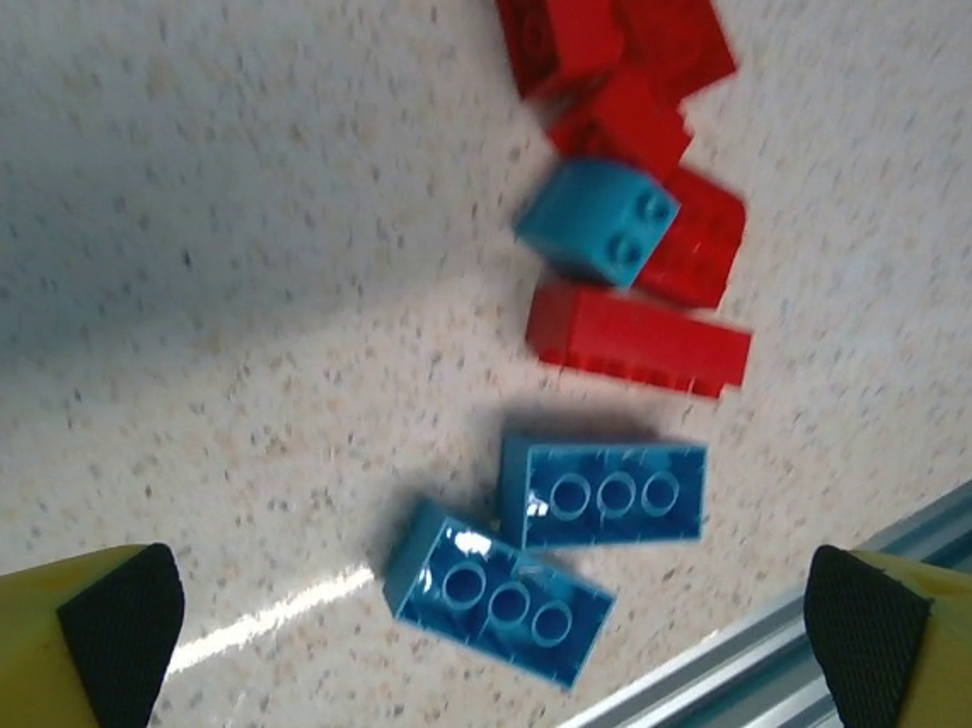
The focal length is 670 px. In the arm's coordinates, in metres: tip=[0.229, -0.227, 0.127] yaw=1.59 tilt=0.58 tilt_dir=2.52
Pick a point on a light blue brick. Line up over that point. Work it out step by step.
Light blue brick: pixel (570, 493)
Where the gripper would land: (357, 446)
Error right in the picture ≈ 0.062 m
Error up in the picture ≈ -0.015 m
Picture right, in the arm's axes = (cos(yaw), sin(yaw)) = (cos(1.59), sin(1.59)) = (-0.019, 1.000)
Picture up, in the arm's axes = (-sin(yaw), cos(yaw)) = (-1.000, -0.019)
Move = error right × picture right + error up × picture up = 0.062 × (-0.019, 1.000) + (-0.015) × (-1.000, -0.019) = (0.014, 0.062) m
Target = tip + move = (0.229, -0.227) + (0.014, 0.062) = (0.243, -0.165) m
Length of the move = √(0.014² + 0.062²) = 0.064 m
Lined up already (within 0.02 m)? 0.064 ≥ 0.02, so no
